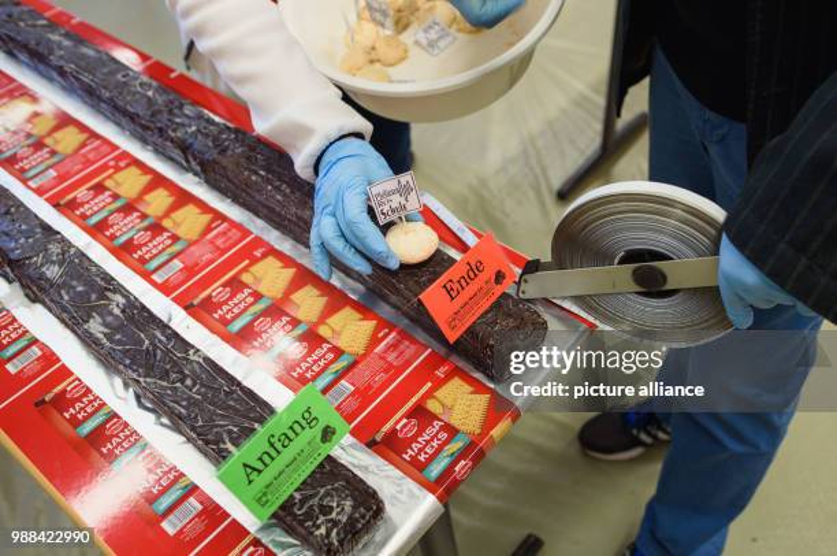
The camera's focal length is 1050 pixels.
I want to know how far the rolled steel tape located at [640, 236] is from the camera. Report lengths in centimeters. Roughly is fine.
Roughly 112 cm
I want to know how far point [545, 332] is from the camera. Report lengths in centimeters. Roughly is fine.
Roughly 122 cm
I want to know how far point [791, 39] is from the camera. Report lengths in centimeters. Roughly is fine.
Roughly 107 cm
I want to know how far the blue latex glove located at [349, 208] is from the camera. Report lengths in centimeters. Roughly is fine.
Roughly 124 cm
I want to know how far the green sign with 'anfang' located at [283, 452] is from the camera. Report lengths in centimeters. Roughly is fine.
Roughly 106 cm
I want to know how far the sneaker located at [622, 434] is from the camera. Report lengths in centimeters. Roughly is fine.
Roughly 176 cm
